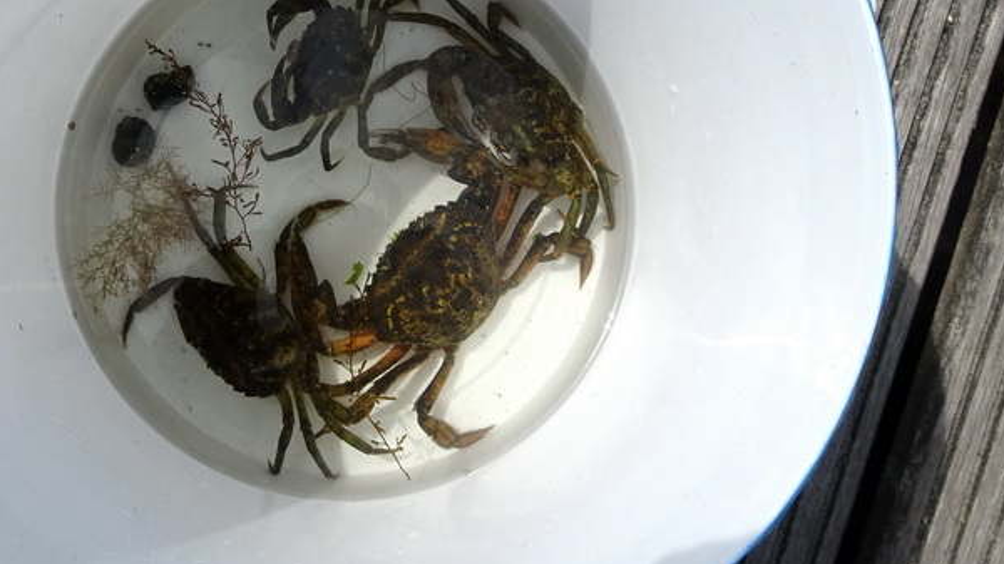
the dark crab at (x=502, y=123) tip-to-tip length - 0.105 m.
